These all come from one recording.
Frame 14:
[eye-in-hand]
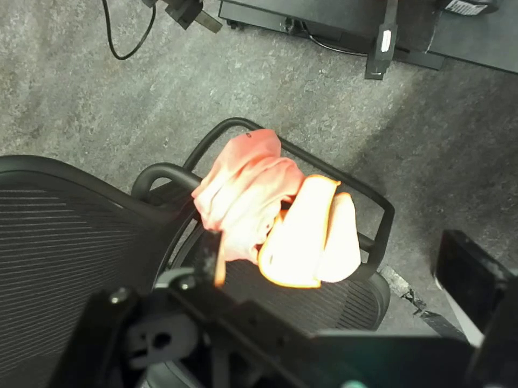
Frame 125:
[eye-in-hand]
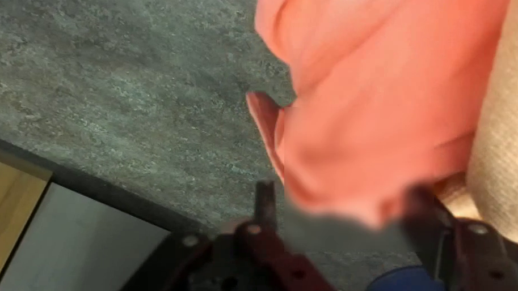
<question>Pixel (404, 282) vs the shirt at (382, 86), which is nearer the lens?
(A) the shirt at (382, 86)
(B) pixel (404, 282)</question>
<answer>A</answer>
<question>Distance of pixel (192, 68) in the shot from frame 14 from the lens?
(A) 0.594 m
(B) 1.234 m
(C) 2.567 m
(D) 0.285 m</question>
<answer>B</answer>
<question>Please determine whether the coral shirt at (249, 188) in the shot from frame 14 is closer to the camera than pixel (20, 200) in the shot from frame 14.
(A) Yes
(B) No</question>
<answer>B</answer>
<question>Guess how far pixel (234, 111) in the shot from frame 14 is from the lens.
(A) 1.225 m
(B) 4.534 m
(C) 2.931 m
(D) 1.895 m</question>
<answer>A</answer>
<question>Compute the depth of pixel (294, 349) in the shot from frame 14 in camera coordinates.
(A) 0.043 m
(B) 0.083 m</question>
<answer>B</answer>
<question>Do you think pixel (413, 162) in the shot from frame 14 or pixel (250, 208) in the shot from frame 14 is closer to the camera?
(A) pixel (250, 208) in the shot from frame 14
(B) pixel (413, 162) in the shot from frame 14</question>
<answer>A</answer>
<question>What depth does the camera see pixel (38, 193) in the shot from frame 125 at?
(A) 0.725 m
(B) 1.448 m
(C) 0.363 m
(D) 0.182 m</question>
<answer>B</answer>
